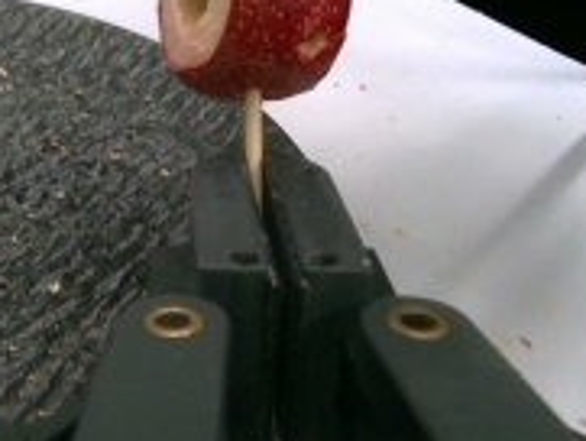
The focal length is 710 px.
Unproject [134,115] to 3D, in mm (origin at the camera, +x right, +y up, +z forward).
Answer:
(-55, 37, 239)

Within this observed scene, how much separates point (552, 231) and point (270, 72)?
229 millimetres

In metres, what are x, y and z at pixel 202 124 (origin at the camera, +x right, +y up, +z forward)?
(-0.032, 0.033, 0.242)

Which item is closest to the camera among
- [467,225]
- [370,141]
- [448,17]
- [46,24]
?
[46,24]

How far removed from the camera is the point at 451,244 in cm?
26.6

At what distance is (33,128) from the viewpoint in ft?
0.72

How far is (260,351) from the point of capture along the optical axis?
82mm

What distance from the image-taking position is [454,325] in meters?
0.07

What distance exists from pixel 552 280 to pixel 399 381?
0.716 feet

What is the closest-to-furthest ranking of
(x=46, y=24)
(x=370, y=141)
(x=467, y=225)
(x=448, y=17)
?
1. (x=46, y=24)
2. (x=467, y=225)
3. (x=370, y=141)
4. (x=448, y=17)

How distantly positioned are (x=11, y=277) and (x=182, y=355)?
120mm

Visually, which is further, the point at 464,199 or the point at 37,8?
the point at 464,199

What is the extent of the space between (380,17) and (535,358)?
0.25 m

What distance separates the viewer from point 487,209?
29.5 cm

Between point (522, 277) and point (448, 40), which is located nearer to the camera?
point (522, 277)

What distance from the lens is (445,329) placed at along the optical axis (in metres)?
0.07

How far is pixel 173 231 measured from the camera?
203mm

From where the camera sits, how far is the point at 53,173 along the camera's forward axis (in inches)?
8.13

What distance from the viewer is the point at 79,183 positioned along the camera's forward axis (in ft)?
0.68

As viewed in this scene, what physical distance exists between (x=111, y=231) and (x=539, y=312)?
0.15 m

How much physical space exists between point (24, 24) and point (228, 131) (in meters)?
0.09

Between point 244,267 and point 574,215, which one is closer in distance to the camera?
point 244,267

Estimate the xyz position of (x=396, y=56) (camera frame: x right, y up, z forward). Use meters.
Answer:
(0.055, 0.089, 0.387)
